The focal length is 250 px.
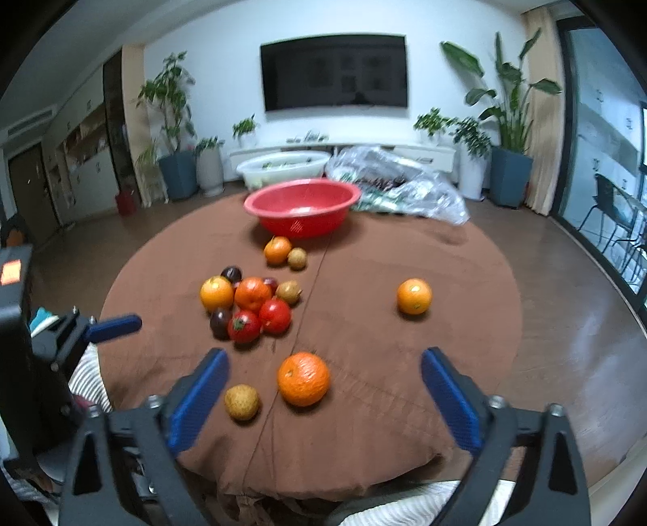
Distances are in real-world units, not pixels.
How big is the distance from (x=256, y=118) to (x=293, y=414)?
106.45 inches

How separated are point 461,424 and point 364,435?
4.21 inches

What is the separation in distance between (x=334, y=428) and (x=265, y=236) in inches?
12.94

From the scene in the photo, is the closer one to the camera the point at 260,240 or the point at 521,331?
the point at 521,331

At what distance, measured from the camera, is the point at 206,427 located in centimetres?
15.7

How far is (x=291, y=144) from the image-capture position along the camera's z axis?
80.68 inches

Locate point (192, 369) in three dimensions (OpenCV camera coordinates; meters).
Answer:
(-0.126, 0.084, 0.203)

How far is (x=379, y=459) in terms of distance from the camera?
136mm

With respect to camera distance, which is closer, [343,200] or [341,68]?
[343,200]

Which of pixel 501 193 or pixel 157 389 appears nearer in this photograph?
pixel 157 389

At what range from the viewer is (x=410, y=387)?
182mm

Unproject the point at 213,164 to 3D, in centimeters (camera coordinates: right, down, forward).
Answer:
(-116.7, -122.9, 222.0)

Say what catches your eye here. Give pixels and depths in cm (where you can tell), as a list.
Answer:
- white tub [283,168]
- clear plastic bag [404,190]
- lone orange [413,296]: 23.1 cm
- red basket [302,206]
- tan round fruit [242,401]: 15.9 cm

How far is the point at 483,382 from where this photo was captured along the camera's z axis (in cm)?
17.3

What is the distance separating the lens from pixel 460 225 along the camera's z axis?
418mm

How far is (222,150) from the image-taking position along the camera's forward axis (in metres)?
2.31

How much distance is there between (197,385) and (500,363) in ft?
0.80

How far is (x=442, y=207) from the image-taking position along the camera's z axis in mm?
354
